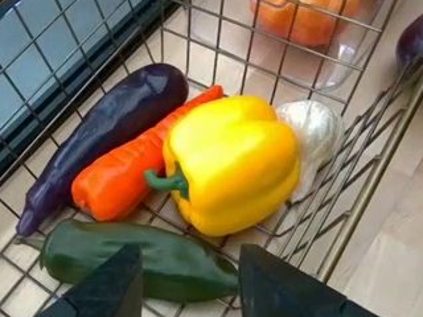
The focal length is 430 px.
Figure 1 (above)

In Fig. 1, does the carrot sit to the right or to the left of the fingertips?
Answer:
Left
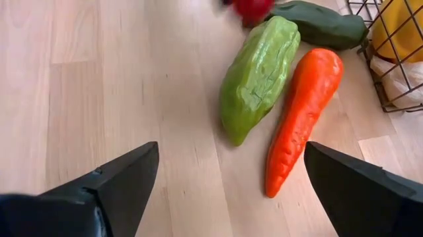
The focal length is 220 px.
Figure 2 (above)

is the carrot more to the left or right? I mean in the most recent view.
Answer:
Right
